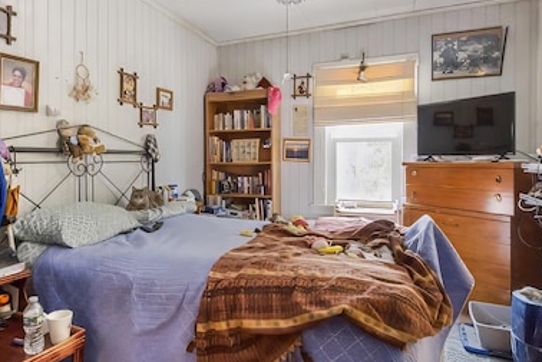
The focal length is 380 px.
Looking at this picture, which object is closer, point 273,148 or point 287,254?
point 287,254

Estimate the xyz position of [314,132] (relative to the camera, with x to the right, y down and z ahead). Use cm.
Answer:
(44, -52, 425)

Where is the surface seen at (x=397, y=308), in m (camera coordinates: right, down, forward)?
(0.41, 0.42, 1.33)

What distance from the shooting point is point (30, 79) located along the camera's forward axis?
85.1 inches

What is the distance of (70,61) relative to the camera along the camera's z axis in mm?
2472

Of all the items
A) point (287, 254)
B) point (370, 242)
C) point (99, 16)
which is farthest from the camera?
point (99, 16)

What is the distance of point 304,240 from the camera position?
7.03ft

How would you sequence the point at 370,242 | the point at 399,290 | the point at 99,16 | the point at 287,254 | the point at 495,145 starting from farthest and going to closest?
the point at 495,145 → the point at 99,16 → the point at 370,242 → the point at 287,254 → the point at 399,290

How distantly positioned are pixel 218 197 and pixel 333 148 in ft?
4.51

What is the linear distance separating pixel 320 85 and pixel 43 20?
2.76m

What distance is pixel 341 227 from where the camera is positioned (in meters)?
2.41

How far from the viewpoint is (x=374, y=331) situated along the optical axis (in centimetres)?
130

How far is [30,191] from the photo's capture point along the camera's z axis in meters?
2.20

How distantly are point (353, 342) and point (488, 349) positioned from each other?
74.8 inches

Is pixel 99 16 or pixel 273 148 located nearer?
pixel 99 16

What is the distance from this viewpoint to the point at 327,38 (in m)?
4.17

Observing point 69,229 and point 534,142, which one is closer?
point 69,229

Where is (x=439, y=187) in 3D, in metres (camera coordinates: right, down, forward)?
(1.38, 0.06, 3.44)

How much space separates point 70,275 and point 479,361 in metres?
2.55

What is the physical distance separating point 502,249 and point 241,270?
95.5 inches

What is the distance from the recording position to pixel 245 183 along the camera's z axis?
14.0ft

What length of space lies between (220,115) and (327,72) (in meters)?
1.25

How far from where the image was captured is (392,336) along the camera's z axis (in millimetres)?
1295
